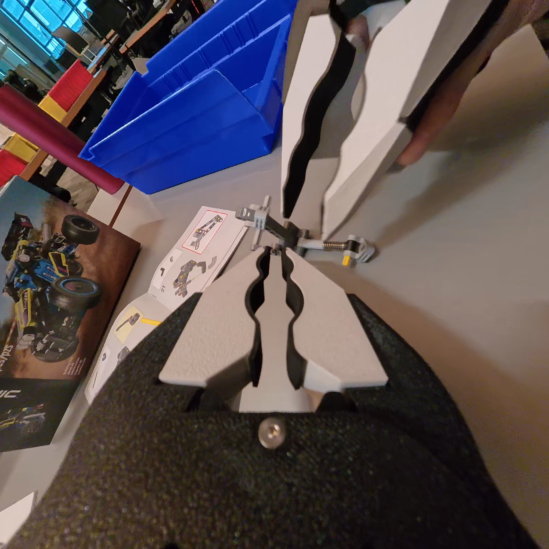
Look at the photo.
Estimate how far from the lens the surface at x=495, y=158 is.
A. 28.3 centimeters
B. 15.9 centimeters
B
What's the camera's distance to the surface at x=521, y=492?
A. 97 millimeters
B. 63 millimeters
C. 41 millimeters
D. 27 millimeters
A
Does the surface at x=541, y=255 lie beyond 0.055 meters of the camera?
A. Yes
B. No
A
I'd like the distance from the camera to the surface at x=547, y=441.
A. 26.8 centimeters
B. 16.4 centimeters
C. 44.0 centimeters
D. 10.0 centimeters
D
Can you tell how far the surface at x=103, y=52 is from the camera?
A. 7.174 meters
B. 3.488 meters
B
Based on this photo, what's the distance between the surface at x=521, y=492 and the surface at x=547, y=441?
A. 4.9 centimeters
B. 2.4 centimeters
B
